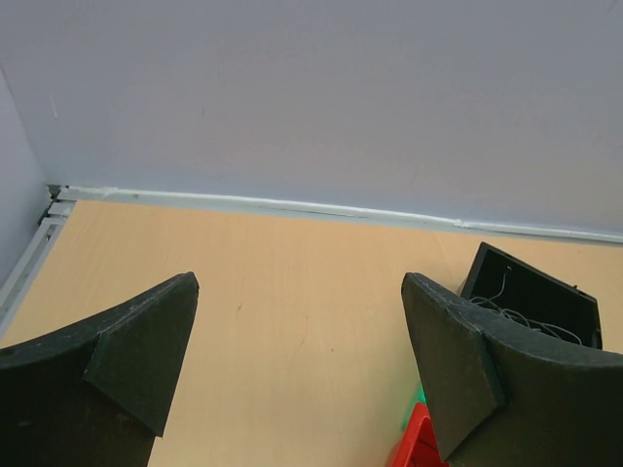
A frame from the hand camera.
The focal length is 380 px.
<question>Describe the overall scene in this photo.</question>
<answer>Two dark gripper fingers reach in over a light wood-coloured tabletop, with a plain pale grey wall behind it. Near the right finger there is an open black container with thin wires in it, along with partly hidden red and green items. Most of the tabletop is empty.</answer>
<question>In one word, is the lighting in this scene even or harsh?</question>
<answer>Even</answer>
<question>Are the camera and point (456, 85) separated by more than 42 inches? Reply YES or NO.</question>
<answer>NO</answer>
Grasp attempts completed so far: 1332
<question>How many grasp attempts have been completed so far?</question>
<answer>So far, 1332 grasp attempts have been completed.</answer>
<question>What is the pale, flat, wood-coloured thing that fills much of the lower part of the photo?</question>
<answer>A tabletop</answer>
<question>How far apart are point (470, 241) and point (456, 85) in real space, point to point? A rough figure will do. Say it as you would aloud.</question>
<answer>Nine inches</answer>
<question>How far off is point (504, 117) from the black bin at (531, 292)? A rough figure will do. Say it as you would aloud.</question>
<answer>Nine inches</answer>
